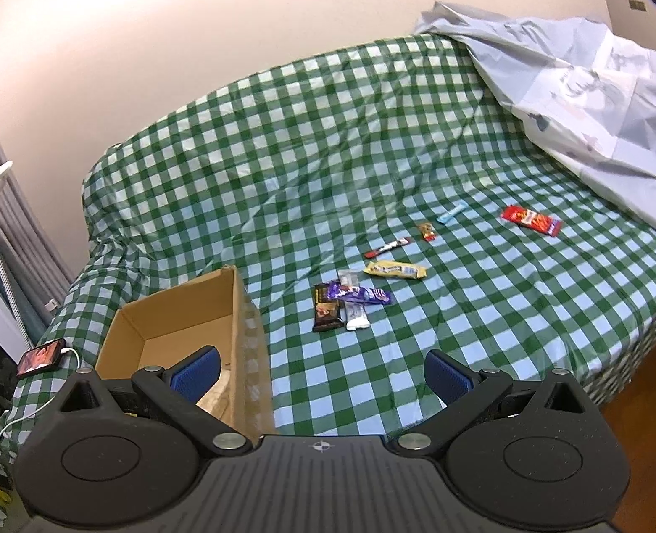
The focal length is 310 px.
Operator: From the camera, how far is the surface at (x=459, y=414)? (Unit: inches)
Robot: 2.6 inches
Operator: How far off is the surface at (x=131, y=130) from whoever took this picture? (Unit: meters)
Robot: 0.785 meters
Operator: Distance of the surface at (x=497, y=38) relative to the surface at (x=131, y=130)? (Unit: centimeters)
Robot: 114.5 centimeters
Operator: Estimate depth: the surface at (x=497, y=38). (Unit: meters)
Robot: 0.633 meters
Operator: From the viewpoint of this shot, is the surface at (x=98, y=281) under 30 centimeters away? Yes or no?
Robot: no
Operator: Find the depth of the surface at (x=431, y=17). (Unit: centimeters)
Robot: 71.7 centimeters
